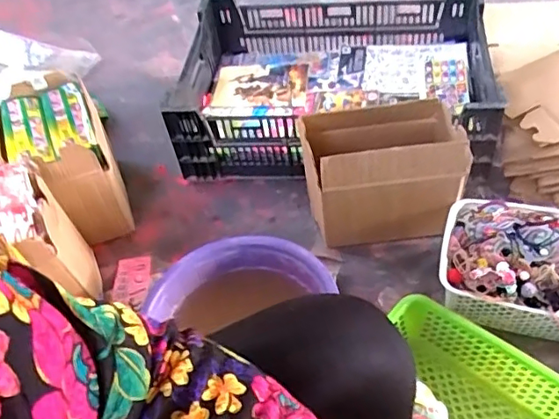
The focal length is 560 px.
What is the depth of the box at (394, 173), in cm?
93.5
